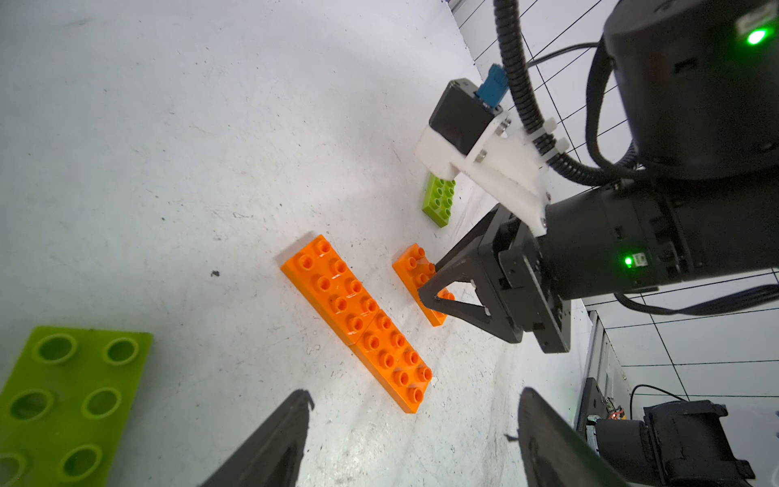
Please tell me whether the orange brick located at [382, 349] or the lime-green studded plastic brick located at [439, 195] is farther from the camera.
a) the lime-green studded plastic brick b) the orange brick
a)
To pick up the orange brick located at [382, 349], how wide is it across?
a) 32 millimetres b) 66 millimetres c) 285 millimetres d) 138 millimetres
a)
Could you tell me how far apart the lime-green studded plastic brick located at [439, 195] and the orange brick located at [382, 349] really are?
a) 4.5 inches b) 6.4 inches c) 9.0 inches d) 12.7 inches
b)
